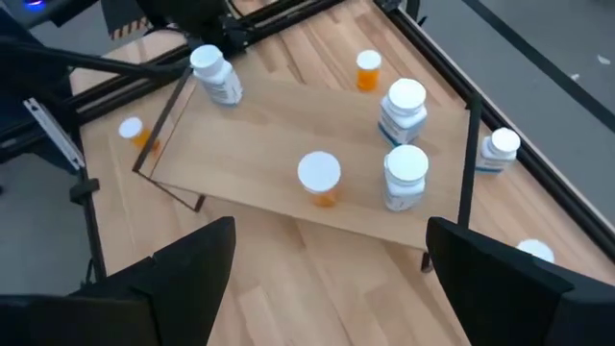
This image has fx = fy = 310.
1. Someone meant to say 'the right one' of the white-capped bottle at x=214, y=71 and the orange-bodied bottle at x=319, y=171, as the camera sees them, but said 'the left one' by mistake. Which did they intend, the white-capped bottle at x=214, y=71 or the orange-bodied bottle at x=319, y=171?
the orange-bodied bottle
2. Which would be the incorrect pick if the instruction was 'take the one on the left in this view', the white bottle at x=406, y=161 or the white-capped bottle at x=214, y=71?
the white bottle
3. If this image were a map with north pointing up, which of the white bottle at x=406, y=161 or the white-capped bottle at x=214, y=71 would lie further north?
the white-capped bottle
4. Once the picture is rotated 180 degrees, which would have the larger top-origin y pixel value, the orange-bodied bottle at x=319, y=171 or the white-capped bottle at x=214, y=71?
the white-capped bottle
